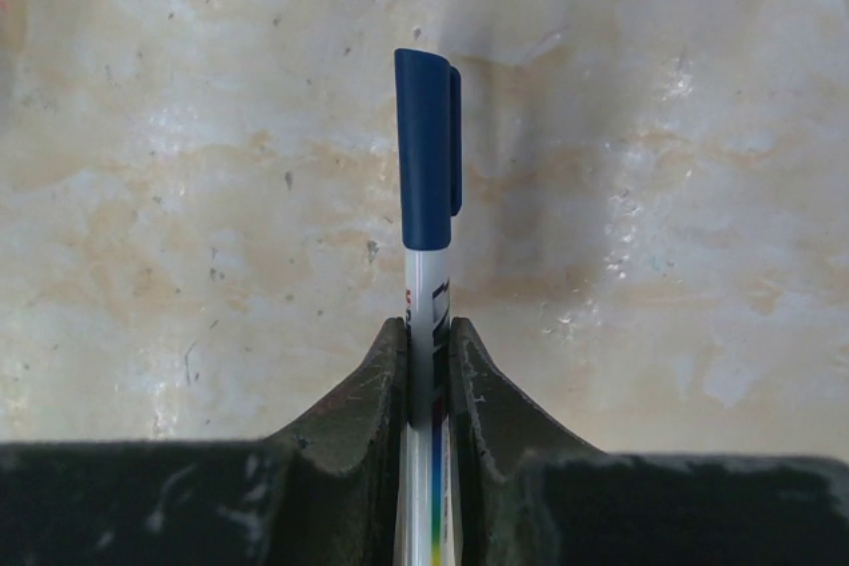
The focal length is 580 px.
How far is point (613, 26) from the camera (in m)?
0.13
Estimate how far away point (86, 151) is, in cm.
16.8
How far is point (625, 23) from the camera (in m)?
0.13
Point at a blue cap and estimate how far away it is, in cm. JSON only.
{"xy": [426, 79], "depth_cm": 11.8}
